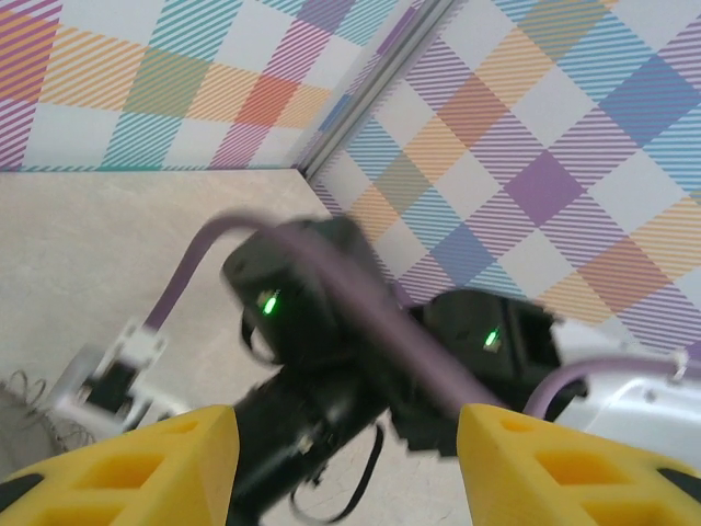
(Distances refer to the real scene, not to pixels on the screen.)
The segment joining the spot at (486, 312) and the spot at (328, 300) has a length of 86mm.
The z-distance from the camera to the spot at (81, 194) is 493mm.
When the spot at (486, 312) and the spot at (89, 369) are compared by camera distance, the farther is the spot at (486, 312).
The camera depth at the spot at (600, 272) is 661mm.
